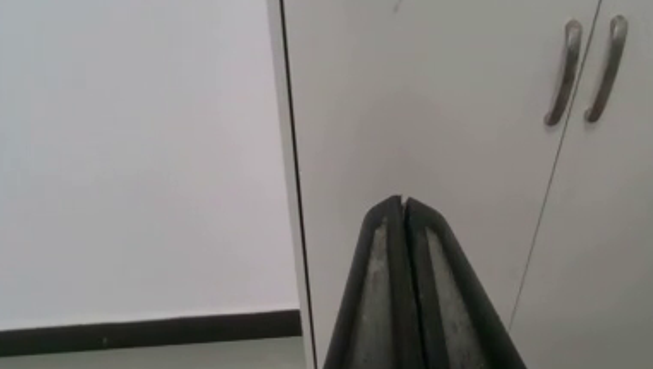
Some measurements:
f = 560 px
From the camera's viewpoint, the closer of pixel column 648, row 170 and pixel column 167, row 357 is pixel column 648, row 170.
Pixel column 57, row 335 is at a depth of 1152 millimetres.
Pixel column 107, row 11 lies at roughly 800 millimetres from the camera.
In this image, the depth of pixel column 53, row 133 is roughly 898 millimetres.
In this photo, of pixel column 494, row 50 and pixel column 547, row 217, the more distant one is pixel column 547, row 217.
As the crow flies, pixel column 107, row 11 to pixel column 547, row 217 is 636 millimetres.
